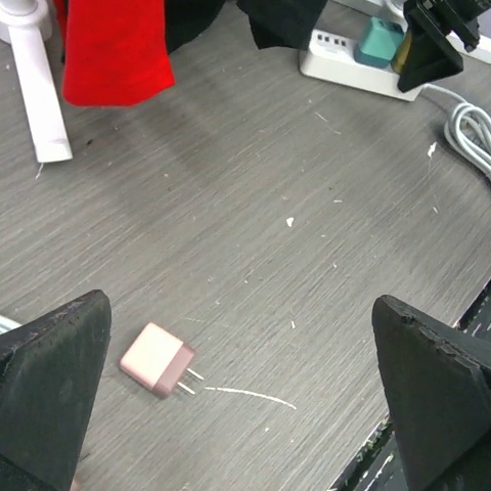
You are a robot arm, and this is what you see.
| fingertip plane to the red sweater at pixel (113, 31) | 194 millimeters |
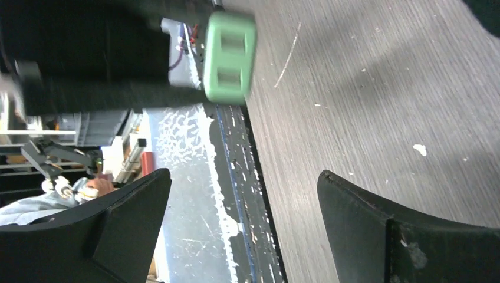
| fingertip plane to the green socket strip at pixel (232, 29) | 54 millimeters |
